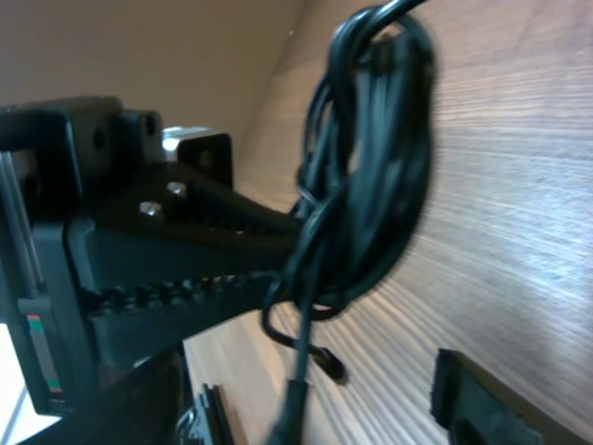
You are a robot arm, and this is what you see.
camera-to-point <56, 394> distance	0.13m
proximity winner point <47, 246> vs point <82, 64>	point <47, 246>
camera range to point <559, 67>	0.23m
